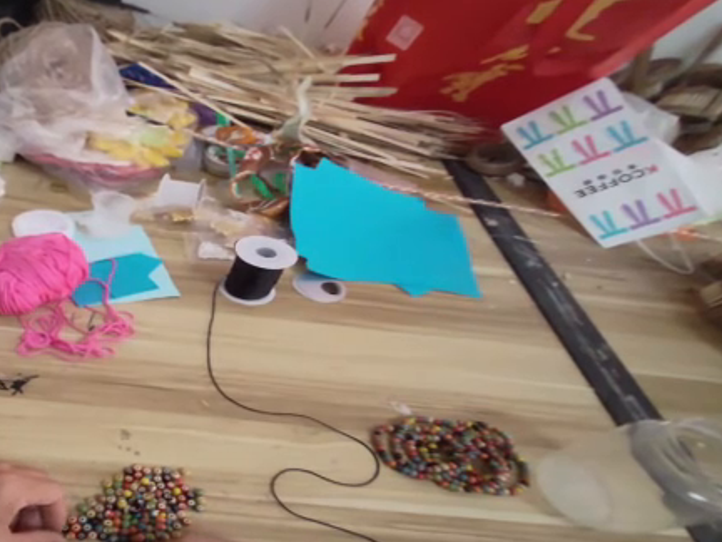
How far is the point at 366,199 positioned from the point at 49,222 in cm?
40.5

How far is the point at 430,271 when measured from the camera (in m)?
0.698

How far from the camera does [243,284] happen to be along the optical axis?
0.511m

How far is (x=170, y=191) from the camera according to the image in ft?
1.866

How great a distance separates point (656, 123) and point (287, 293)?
0.731 meters

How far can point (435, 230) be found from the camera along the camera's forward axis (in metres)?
0.773

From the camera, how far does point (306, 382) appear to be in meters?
0.461

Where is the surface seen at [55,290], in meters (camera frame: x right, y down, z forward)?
(-0.247, 0.014, 0.391)

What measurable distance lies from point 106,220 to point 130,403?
29.2cm

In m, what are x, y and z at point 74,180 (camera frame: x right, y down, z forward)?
(-0.311, -0.147, 0.553)

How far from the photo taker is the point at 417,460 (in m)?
0.430

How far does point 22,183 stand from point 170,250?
0.760ft

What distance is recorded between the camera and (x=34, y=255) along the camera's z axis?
1.265ft

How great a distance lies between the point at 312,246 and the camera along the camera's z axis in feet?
2.076

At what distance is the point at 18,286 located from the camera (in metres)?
0.367

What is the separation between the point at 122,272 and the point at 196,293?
0.081m

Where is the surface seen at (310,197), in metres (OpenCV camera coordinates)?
(-0.063, -0.120, 0.690)
